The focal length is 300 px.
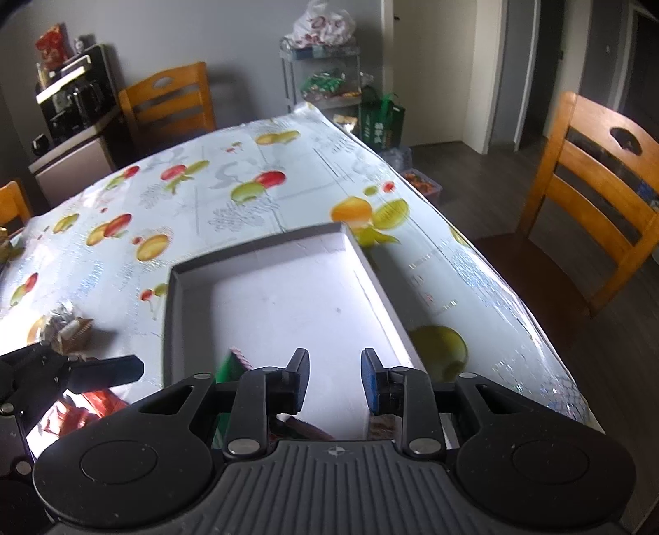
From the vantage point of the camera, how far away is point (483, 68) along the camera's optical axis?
5.268 ft

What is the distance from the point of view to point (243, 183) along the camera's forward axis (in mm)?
457

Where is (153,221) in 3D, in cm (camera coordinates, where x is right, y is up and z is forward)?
(-29.0, 9.5, 41.7)

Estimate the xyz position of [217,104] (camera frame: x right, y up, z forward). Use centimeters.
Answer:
(-58.6, 87.4, 125.1)

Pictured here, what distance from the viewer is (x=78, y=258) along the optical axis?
381 millimetres

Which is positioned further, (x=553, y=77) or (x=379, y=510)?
(x=553, y=77)

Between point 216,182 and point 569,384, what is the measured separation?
0.541m

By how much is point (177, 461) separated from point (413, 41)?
213.5 centimetres

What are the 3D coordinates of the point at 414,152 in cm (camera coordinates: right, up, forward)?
(56.8, 93.5, 203.2)

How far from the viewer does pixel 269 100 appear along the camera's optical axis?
1331 millimetres

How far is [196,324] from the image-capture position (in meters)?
0.283

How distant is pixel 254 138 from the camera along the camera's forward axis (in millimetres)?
577

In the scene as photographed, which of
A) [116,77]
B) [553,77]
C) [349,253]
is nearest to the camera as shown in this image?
[349,253]

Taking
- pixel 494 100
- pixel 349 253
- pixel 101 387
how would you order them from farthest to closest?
pixel 494 100 > pixel 349 253 > pixel 101 387

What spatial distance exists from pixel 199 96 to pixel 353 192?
3.874 ft

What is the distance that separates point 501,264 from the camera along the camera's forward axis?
756 millimetres

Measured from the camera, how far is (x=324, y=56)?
1.065 metres

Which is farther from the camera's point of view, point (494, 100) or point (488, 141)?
point (488, 141)

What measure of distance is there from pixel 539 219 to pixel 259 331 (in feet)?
6.011

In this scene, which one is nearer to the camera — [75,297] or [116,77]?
[75,297]

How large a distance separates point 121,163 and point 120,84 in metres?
0.427

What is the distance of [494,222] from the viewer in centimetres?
151.9

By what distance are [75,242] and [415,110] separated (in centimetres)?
207.9
